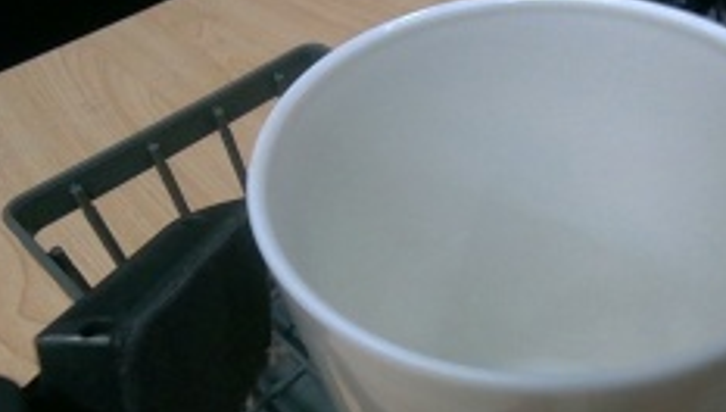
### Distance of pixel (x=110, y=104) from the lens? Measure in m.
0.40 meters

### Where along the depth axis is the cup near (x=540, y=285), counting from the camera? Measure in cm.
12 centimeters

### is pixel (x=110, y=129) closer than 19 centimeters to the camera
no

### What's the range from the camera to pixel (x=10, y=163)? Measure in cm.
37 centimeters

